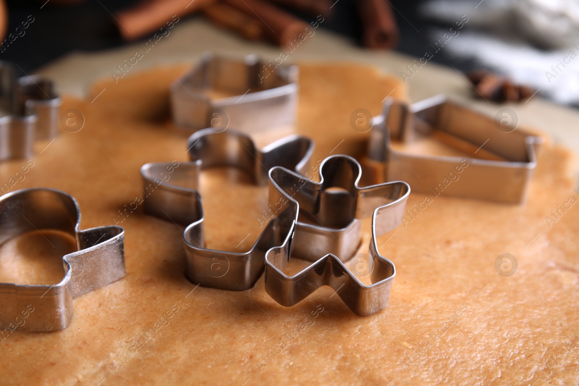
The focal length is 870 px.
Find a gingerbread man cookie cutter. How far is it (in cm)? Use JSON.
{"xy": [333, 234], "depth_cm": 21.6}
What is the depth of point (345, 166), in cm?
23.2
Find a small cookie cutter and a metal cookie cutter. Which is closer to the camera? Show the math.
Small cookie cutter: at (190, 205), depth ≈ 22.8 cm
Metal cookie cutter: at (461, 137), depth ≈ 27.5 cm
Comparison: 22.8 < 27.5
Closer: small cookie cutter
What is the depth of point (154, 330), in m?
0.202
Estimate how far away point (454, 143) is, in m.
0.274
